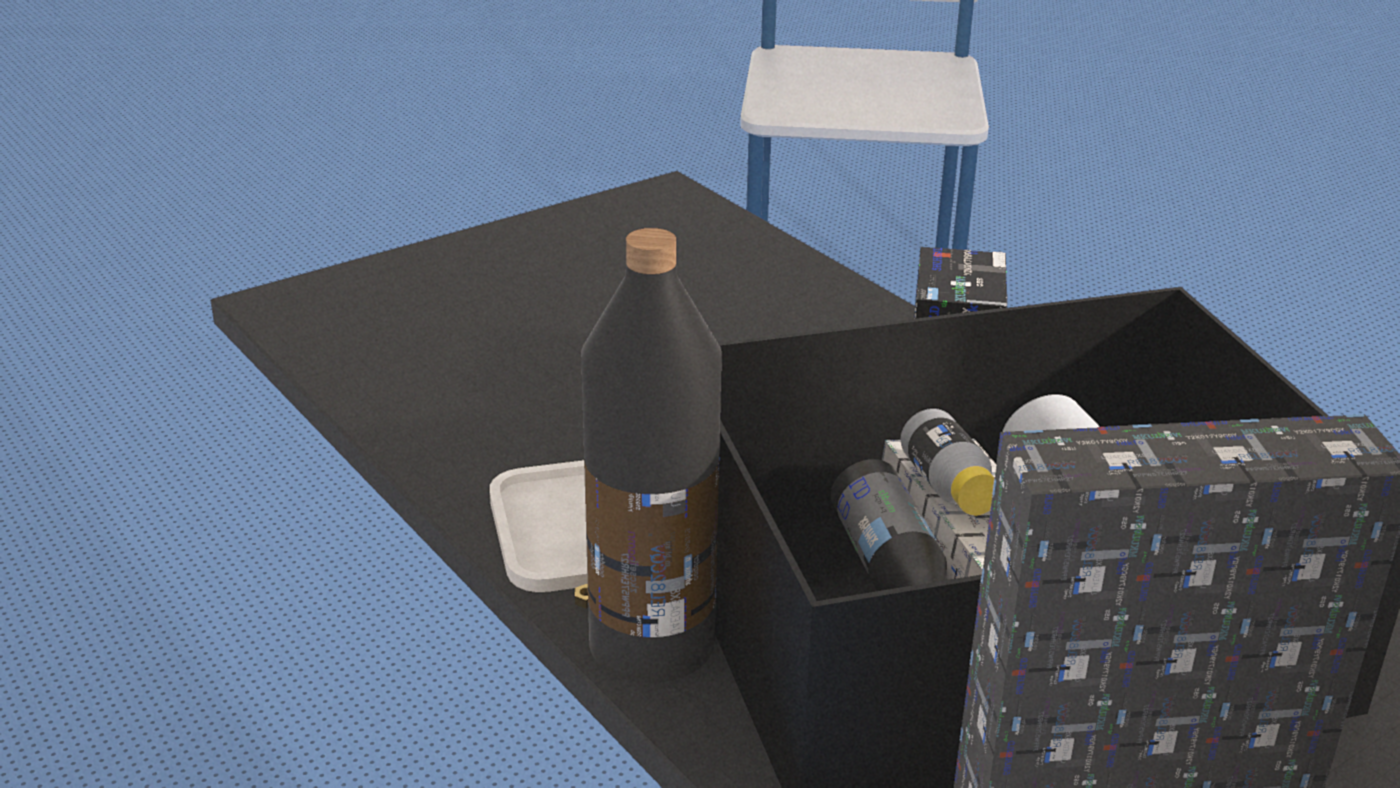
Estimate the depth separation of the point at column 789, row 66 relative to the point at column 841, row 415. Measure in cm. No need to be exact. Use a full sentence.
The front-to-back separation from the point at column 841, row 415 back to the point at column 789, row 66 is 187 cm.
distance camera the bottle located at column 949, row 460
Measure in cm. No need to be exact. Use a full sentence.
The bottle located at column 949, row 460 appears at a camera distance of 107 cm.
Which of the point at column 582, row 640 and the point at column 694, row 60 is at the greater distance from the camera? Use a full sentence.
Checking the point at column 582, row 640 against the point at column 694, row 60, the farther from the camera turns out to be the point at column 694, row 60.
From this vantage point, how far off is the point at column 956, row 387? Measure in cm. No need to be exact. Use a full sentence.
The depth of the point at column 956, row 387 is 121 cm.
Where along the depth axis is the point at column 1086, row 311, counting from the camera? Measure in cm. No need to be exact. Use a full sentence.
The distance from the camera to the point at column 1086, row 311 is 121 cm.
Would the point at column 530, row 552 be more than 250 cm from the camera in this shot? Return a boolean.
False
